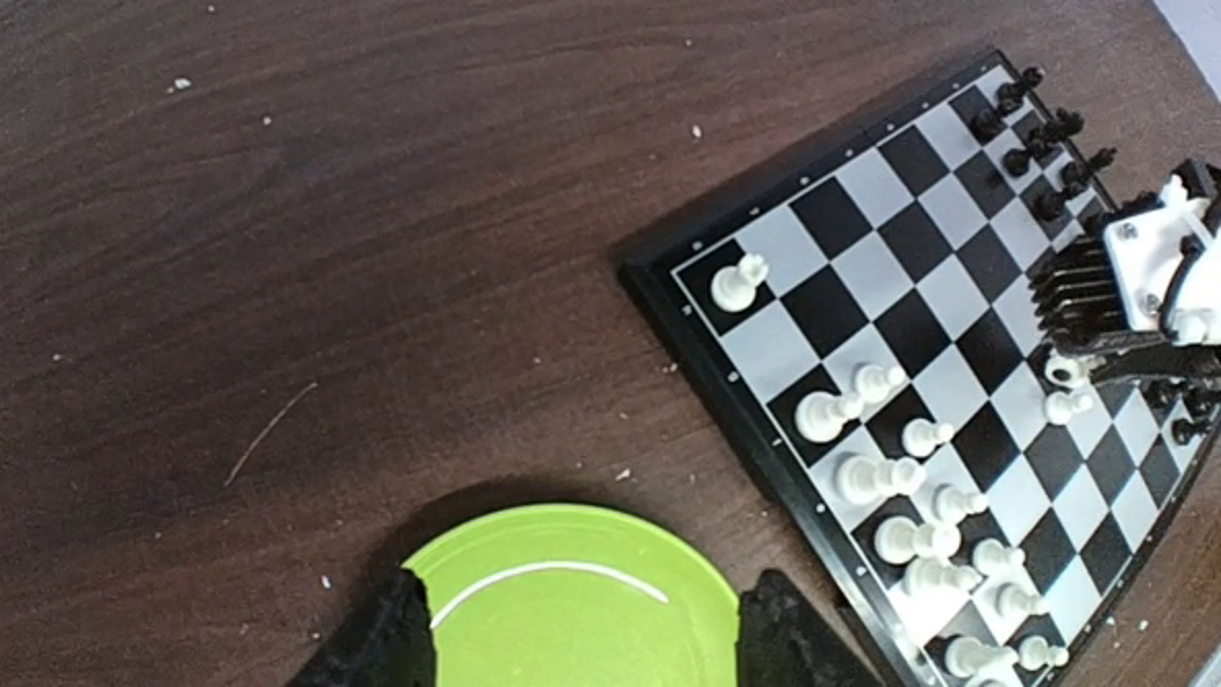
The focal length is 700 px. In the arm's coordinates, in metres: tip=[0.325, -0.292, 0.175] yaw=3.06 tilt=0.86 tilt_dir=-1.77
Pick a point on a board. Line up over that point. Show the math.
Board: pixel (902, 246)
Where the gripper would land: (527, 568)
Gap right in the image ≈ 0.165 m
Gap up in the image ≈ 0.133 m
Image right, in the arm's axes = (cos(yaw), sin(yaw)) = (cos(3.06), sin(3.06)) = (-0.997, 0.082)
Image up, in the arm's axes = (-sin(yaw), cos(yaw)) = (-0.082, -0.997)
Move = gap right · image right + gap up · image up = 0.165 · (-0.997, 0.082) + 0.133 · (-0.082, -0.997) = (-0.175, -0.119) m
New position = tip + move = (0.325, -0.292) + (-0.175, -0.119) = (0.150, -0.411) m
Length of the move = √((-0.175)² + (-0.119)²) = 0.212 m
Already lined up (within 0.02 m)? 0.212 ≥ 0.02, so no
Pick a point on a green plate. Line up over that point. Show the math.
Green plate: pixel (572, 611)
Where the gripper would land: (527, 568)
Gap right in the image ≈ 0.017 m
Gap up in the image ≈ -0.016 m
Image right, in the arm's axes = (cos(yaw), sin(yaw)) = (cos(3.06), sin(3.06)) = (-0.997, 0.082)
Image up, in the arm's axes = (-sin(yaw), cos(yaw)) = (-0.082, -0.997)
Move = gap right · image right + gap up · image up = 0.017 · (-0.997, 0.082) + (-0.016) · (-0.082, -0.997) = (-0.016, 0.017) m
New position = tip + move = (0.325, -0.292) + (-0.016, 0.017) = (0.309, -0.275) m
Length of the move = √((-0.016)² + 0.017²) = 0.023 m
Already lined up (within 0.02 m)? 0.023 ≥ 0.02, so no
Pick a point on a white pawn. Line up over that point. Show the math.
White pawn: pixel (737, 285)
Where the gripper would land: (527, 568)
Gap right in the image ≈ 0.078 m
Gap up in the image ≈ 0.108 m
Image right, in the arm's axes = (cos(yaw), sin(yaw)) = (cos(3.06), sin(3.06)) = (-0.997, 0.082)
Image up, in the arm's axes = (-sin(yaw), cos(yaw)) = (-0.082, -0.997)
Move = gap right · image right + gap up · image up = 0.078 · (-0.997, 0.082) + 0.108 · (-0.082, -0.997) = (-0.087, -0.101) m
New position = tip + move = (0.325, -0.292) + (-0.087, -0.101) = (0.238, -0.393) m
Length of the move = √((-0.087)² + (-0.101)²) = 0.133 m
Already lined up (within 0.02 m)? 0.133 ≥ 0.02, so no
